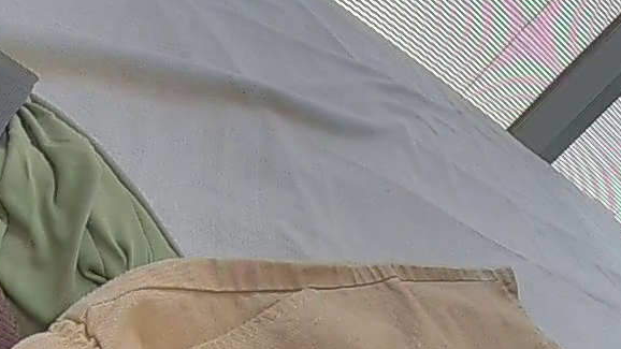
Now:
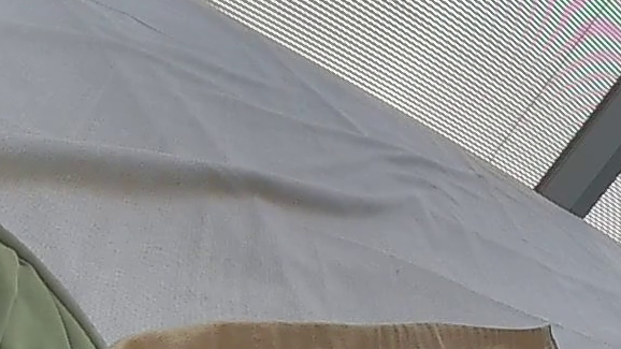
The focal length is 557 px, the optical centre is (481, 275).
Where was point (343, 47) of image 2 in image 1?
out of view
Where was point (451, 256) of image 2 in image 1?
[433, 182]
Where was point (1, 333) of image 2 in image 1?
[90, 207]
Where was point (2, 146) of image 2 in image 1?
[46, 39]
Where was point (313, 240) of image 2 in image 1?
[316, 153]
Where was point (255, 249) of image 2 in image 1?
[269, 157]
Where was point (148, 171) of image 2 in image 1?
[176, 76]
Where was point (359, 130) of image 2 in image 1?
[351, 54]
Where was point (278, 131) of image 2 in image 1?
[282, 48]
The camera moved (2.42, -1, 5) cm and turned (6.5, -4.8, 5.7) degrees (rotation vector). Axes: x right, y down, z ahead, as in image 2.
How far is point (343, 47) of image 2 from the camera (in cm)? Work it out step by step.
In image 1: out of view, so can't triangulate
Estimated depth ≈ 111.9 cm
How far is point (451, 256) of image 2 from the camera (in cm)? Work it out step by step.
In image 1: (433, 182)
Lens distortion: small
Corrected for the turn = (433, 182) rotated by (-6.5, 4.8, -5.7) degrees = (474, 249)
Parallax in x = 474 − 451 = 23 px
Pixels from centre = 474 − 481 = -7 px
Depth = (focal length × move right − pixels from centre × move ahead) / parallax = (557 × 2.42 − (-7) × 5) / 23 = (1347.94 − (-35)) / 23 = 1382.94 / 23 = 60.1 cm
